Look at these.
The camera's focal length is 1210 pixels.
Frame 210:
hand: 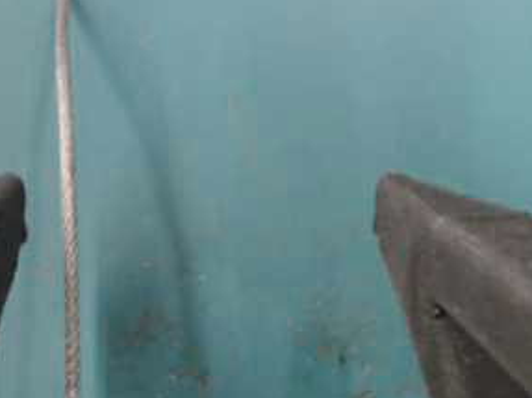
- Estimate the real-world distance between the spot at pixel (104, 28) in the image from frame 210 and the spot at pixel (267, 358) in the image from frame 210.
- 2.4 in
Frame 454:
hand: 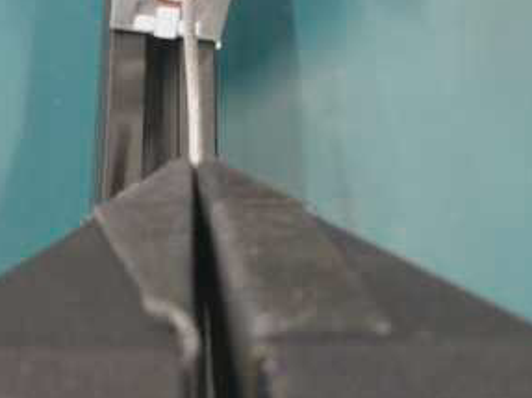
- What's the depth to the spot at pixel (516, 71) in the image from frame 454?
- 11.5 in
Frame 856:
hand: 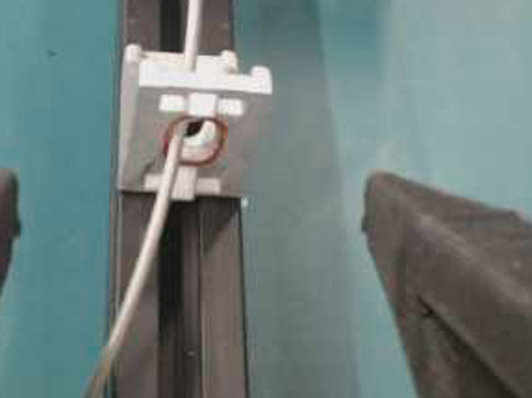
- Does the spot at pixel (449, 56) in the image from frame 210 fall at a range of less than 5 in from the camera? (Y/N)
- N
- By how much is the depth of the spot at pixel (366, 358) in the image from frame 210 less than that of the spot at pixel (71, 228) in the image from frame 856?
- 1.5 in
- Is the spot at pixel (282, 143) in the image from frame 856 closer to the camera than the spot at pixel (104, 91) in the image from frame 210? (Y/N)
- N
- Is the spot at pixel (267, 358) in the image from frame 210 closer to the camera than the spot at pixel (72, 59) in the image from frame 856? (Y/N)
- Y
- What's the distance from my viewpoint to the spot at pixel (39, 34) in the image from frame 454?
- 10.3 in
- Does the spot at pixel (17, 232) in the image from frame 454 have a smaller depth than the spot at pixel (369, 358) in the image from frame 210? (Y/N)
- N
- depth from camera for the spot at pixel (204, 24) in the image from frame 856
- 8.3 in
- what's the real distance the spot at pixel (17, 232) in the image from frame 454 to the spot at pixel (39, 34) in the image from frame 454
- 2.1 in
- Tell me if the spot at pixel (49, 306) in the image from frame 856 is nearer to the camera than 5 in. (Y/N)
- N
